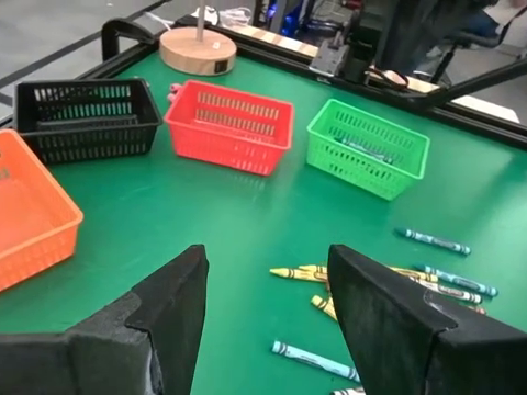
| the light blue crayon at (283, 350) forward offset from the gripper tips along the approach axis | 14 cm |
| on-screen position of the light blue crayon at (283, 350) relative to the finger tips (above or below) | Below |
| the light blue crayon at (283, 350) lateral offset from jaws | 3 cm to the right |
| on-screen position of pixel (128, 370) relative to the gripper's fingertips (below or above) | Below |
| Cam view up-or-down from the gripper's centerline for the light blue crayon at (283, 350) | Down |
